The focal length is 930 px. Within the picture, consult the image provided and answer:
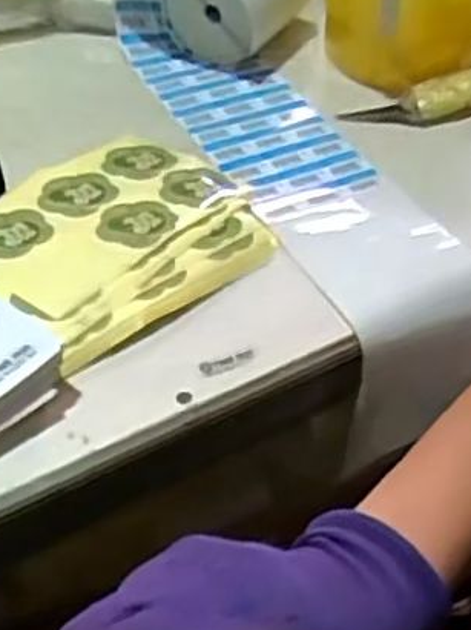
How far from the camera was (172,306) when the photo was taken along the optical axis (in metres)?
0.607

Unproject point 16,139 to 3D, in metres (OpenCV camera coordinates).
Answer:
(-0.167, -0.133, 0.767)

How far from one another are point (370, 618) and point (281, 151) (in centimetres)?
48.2

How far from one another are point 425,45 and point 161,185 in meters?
0.265

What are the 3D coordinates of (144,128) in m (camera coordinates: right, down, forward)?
(-0.070, -0.145, 0.777)

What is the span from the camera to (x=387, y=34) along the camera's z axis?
77.0 cm

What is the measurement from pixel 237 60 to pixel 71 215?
24.6 centimetres

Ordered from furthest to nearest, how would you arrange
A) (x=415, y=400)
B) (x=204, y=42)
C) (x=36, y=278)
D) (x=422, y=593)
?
(x=204, y=42), (x=415, y=400), (x=36, y=278), (x=422, y=593)

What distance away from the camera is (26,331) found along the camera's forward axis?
55.4 centimetres

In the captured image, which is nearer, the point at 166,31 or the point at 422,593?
the point at 422,593

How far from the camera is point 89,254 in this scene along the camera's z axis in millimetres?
620

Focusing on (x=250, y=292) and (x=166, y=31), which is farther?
(x=166, y=31)

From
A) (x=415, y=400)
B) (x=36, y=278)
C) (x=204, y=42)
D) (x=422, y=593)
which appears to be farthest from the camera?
(x=204, y=42)

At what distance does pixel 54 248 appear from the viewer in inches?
24.79

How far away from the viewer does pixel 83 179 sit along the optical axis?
0.691 metres

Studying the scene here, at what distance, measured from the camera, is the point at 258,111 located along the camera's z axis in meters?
0.776

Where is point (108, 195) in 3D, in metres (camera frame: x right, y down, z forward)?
(-0.087, -0.080, 0.675)

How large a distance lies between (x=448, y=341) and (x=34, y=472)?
28.8 cm

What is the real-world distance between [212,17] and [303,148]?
148mm

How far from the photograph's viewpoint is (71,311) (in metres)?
0.589

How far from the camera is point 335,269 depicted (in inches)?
25.28

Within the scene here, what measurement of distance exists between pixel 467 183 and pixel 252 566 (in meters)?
0.479
